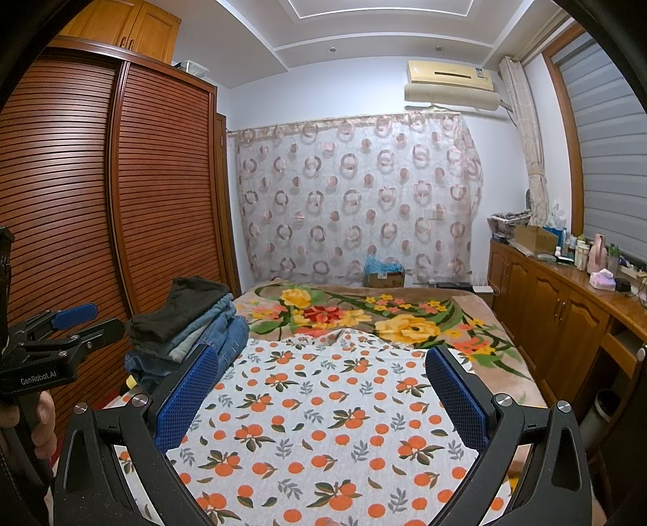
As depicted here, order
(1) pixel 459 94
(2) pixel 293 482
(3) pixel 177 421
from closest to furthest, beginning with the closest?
(3) pixel 177 421 < (2) pixel 293 482 < (1) pixel 459 94

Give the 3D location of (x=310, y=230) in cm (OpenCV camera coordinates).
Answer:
(-10.0, -41.4, 224.3)

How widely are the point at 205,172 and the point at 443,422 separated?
155.2cm

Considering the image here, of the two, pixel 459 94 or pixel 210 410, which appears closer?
pixel 210 410

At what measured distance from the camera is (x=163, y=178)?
979 mm

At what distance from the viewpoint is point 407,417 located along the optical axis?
31.4 cm

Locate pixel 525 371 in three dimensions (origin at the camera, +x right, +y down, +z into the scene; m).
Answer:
(0.757, 0.354, 0.650)

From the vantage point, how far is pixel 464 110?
5.075 feet

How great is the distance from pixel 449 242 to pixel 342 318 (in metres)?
1.295

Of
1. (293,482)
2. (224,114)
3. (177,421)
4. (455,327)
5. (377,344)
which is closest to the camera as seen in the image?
(177,421)

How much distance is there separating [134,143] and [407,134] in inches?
76.98

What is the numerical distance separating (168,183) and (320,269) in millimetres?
1553

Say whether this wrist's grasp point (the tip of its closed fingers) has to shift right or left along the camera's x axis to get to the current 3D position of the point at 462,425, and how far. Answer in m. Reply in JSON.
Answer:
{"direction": "right", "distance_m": 0.052}

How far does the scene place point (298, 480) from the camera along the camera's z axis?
8.96 inches

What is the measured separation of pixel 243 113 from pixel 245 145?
0.400 metres

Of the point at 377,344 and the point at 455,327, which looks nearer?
the point at 377,344

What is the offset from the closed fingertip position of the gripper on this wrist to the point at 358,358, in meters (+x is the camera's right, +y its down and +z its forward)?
(0.072, 0.126, 0.347)

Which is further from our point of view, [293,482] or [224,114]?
[224,114]

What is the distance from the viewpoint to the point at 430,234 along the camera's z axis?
6.414ft

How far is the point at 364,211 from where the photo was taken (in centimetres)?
207.2

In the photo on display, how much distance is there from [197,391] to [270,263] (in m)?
2.408

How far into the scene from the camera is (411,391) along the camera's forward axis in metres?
0.366

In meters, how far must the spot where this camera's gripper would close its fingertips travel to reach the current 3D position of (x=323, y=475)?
0.232

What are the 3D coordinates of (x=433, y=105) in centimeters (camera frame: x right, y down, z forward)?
(96.2, -147.3, 162.1)

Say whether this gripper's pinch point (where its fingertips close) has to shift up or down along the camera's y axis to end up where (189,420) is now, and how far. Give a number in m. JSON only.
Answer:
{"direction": "down", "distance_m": 0.021}

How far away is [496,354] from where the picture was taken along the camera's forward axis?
766 millimetres

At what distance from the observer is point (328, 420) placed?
328 mm
